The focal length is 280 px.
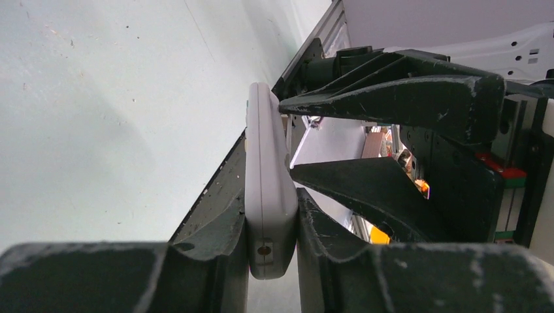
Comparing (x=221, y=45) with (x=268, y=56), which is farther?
(x=268, y=56)

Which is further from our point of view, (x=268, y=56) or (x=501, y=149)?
(x=268, y=56)

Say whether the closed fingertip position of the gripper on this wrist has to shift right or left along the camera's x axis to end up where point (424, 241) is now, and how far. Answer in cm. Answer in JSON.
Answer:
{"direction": "right", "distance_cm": 6.8}

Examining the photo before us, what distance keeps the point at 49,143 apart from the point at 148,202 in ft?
0.302

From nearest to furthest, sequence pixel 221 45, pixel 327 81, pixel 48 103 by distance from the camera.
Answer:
pixel 48 103 < pixel 221 45 < pixel 327 81

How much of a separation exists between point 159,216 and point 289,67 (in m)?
0.322

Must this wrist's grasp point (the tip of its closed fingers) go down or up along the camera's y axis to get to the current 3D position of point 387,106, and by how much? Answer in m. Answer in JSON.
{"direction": "up", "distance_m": 0.042}

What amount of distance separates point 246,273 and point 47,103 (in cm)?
18.7

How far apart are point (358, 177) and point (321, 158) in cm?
42.7

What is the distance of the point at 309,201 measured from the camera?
12.1cm

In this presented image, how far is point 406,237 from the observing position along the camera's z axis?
14.1 cm

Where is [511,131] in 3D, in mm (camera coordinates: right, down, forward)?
(82, -9, 98)

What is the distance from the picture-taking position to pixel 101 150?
22.0 centimetres

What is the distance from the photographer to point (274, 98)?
0.183 meters

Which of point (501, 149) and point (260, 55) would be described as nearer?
point (501, 149)

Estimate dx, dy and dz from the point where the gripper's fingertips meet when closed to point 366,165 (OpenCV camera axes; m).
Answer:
(0.060, -0.013, 0.039)

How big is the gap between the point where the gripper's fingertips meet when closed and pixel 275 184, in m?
0.041

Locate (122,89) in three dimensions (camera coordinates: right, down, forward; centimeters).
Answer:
(-13.1, -5.6, 23.3)

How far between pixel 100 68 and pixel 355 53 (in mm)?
347

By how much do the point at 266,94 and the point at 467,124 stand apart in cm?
11.5

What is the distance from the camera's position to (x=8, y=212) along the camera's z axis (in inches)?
6.88

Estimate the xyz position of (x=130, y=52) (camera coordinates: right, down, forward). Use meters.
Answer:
(-0.127, -0.090, 0.239)

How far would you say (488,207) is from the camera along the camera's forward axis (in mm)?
106

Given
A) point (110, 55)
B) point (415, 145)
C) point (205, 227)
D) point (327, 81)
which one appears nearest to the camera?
point (205, 227)

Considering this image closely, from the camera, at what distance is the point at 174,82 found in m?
0.278

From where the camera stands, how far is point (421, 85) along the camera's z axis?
108 millimetres

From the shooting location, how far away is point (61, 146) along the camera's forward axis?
0.197 m
